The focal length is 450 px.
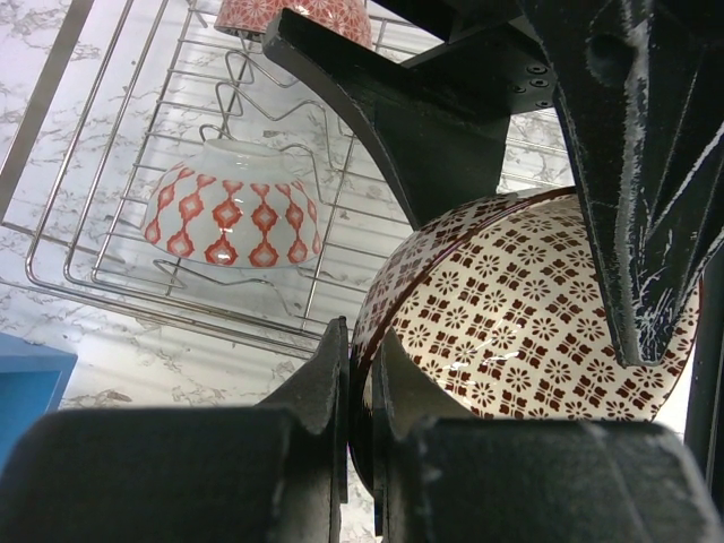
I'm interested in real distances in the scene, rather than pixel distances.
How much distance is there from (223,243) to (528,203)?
0.181 m

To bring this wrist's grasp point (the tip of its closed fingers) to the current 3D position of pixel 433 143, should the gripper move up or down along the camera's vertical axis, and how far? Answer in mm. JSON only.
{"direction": "up", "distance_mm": 67}

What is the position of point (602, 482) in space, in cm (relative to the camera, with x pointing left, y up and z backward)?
(-1.7, -1.5, -3.1)

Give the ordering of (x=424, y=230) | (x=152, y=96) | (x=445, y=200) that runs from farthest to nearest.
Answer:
(x=152, y=96) > (x=445, y=200) > (x=424, y=230)

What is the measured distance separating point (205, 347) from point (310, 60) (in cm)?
27.6

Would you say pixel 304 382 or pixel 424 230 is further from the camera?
pixel 424 230

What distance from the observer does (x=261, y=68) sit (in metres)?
0.404

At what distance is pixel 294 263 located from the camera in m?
0.270

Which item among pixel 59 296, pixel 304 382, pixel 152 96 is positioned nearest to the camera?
pixel 304 382

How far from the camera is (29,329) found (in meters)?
0.360

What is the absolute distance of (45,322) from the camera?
14.23 inches

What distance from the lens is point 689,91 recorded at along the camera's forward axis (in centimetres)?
8.9

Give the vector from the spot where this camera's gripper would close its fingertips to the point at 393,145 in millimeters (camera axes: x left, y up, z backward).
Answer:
(-10, 63, -6)

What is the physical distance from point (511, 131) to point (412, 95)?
263mm

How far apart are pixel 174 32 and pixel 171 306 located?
10.21 inches

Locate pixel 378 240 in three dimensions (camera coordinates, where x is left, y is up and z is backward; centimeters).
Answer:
(-0.8, 2.7, -37.1)

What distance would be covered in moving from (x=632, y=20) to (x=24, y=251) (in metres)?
0.454

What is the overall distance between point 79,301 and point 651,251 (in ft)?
1.320

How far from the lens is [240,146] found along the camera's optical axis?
269 mm

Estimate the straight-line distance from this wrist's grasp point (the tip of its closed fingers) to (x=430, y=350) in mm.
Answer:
29

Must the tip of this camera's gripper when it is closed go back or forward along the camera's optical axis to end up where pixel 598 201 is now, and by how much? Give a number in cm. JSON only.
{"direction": "back", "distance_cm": 5.4}

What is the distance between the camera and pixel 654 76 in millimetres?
79

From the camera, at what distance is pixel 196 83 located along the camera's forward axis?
0.402 m

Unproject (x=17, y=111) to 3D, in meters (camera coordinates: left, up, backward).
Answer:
(0.320, 0.147, -0.400)

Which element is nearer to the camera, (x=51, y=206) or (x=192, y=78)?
(x=51, y=206)

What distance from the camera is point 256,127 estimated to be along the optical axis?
0.393m

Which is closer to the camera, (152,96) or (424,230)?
(424,230)
